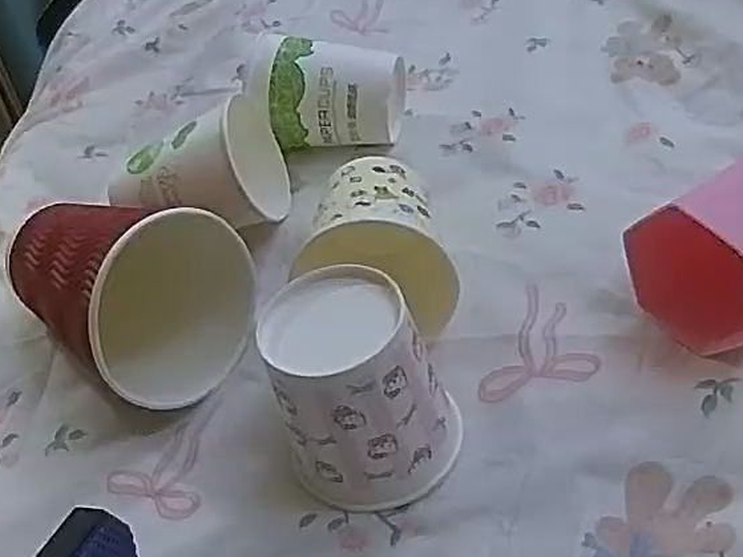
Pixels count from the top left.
**Do you know how wide the floral paper cup near column 320, row 91 is?
(A) 6.0 centimeters
(B) 8.9 centimeters**
A

**How far back from the lens is the floral paper cup near column 320, row 91?
(A) 164.3 centimeters
(B) 84.7 centimeters
(C) 318.7 centimeters
(D) 43.6 centimeters**
D

**I'd like the distance from the camera to the red ribbed cup near column 55, row 258.
(A) 15.7 centimeters
(B) 71.0 centimeters
(C) 33.4 centimeters
(D) 150.7 centimeters**
C

